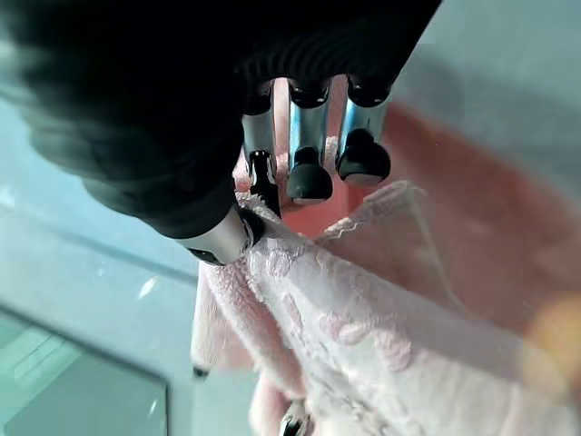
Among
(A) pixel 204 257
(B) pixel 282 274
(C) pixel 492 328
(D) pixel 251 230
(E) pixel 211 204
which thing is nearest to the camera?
(E) pixel 211 204

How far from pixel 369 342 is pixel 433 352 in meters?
0.039

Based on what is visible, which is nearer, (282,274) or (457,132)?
(282,274)

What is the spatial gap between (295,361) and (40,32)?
197mm

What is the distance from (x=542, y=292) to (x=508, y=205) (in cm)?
6.4

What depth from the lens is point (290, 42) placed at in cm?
6.8

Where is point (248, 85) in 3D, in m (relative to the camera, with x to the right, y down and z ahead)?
(-0.007, -0.036, 0.072)

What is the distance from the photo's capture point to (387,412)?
0.178m

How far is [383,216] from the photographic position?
19.0 cm

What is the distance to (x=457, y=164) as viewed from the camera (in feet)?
0.598

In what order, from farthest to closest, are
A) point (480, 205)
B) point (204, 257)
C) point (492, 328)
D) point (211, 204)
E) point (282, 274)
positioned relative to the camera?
1. point (480, 205)
2. point (492, 328)
3. point (282, 274)
4. point (204, 257)
5. point (211, 204)

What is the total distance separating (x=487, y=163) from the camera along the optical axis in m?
0.177

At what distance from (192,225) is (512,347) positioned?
0.210 meters

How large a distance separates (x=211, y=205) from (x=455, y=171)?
174 millimetres

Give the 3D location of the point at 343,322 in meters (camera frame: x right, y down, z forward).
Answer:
(0.038, 0.051, 0.161)

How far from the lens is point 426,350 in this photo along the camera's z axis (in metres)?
0.168

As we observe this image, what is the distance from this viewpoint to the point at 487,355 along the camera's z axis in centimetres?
17.5

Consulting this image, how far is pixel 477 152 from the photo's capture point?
0.175 metres

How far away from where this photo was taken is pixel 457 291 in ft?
0.681

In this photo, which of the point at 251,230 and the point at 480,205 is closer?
the point at 251,230

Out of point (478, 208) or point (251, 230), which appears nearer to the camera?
point (251, 230)

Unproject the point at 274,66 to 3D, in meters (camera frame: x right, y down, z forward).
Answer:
(0.000, -0.044, 0.077)

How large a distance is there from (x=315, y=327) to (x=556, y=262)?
0.552 feet
